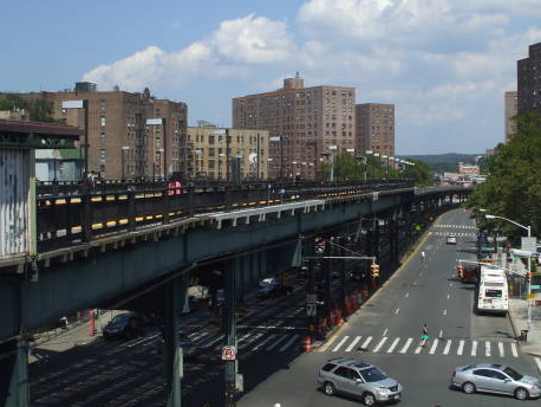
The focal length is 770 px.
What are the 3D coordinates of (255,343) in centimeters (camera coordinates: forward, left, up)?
(4631, 86, -832)

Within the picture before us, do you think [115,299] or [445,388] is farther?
[445,388]

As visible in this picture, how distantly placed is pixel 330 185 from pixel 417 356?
16.9 m

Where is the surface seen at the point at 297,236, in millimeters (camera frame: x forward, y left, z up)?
(38696, -1340, -1625)

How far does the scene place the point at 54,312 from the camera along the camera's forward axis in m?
16.2

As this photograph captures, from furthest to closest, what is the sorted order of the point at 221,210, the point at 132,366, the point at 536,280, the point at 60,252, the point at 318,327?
the point at 536,280
the point at 318,327
the point at 132,366
the point at 221,210
the point at 60,252

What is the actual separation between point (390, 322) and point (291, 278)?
24719 millimetres

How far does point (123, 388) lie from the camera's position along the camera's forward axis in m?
35.9

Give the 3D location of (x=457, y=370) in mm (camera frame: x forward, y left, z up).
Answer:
(34220, -8322, -7423)

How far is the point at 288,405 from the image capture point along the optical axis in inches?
1260

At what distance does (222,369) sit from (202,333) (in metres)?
10.7

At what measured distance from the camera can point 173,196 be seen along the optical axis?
23229 mm

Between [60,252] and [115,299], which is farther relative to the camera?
[115,299]

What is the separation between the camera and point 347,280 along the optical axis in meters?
75.7

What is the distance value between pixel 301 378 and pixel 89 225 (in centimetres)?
2184

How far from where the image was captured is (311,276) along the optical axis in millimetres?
48056

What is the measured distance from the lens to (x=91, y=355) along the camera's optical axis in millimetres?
43912

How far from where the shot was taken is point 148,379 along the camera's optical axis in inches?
1489

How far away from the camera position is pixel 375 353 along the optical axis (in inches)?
1679

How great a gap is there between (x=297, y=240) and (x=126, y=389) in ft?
34.8

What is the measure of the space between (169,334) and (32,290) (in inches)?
432

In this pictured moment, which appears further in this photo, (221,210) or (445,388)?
(445,388)

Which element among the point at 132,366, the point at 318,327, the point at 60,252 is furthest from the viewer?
the point at 318,327
